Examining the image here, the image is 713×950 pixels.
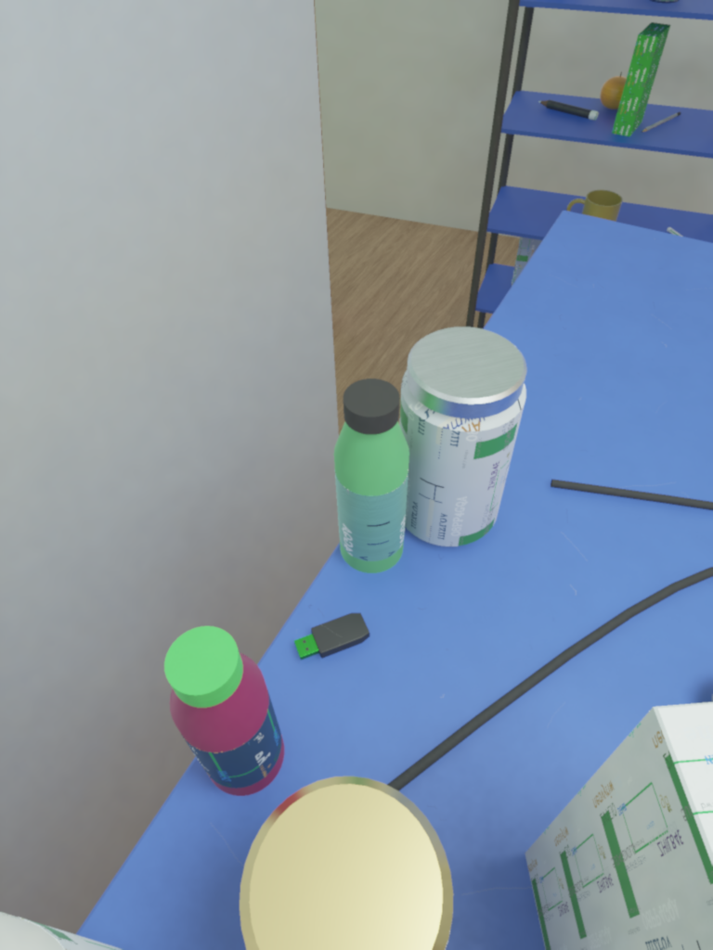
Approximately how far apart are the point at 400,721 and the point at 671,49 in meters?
2.23

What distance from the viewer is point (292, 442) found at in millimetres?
1094

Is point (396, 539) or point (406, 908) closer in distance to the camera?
point (406, 908)

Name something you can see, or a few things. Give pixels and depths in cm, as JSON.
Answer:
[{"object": "plug", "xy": [333, 636], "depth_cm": 39.2}]

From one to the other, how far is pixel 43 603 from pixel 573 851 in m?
0.61

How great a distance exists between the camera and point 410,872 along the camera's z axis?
8.77 inches

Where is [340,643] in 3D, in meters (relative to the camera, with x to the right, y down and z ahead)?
(-0.010, 0.102, 0.389)

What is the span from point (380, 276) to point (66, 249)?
72.07 inches

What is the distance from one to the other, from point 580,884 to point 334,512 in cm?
117.6

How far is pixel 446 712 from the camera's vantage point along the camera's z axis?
1.210 feet

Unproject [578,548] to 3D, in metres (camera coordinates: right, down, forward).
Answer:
(0.152, 0.050, 0.440)

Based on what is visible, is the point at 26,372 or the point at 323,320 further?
the point at 323,320

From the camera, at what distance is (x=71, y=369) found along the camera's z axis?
608 millimetres

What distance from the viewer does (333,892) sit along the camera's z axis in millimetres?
220

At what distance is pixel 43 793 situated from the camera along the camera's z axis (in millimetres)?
812

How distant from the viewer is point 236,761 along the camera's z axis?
0.30 metres

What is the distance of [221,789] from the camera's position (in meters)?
0.34

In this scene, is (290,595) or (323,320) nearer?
(323,320)
